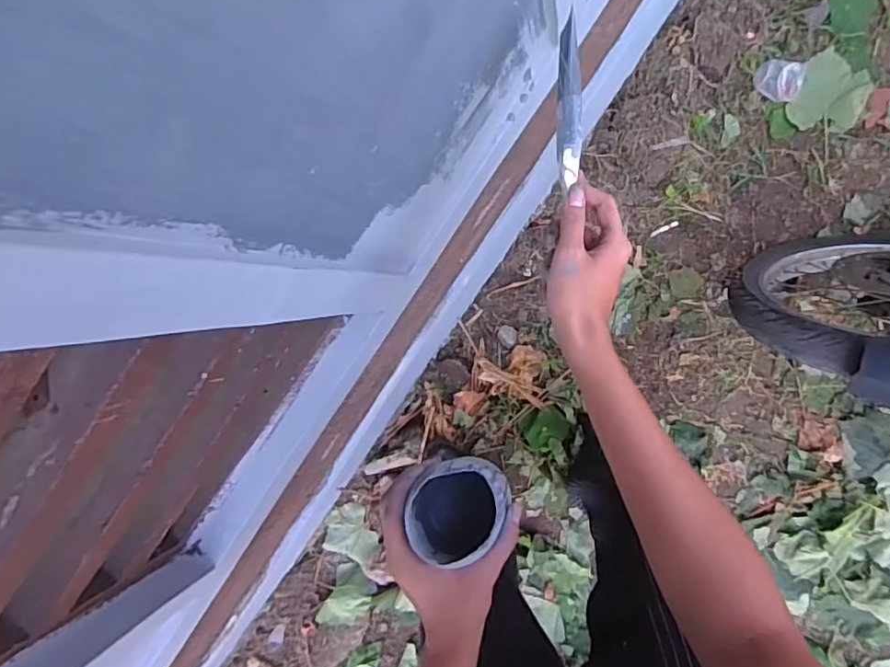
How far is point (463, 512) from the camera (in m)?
0.440
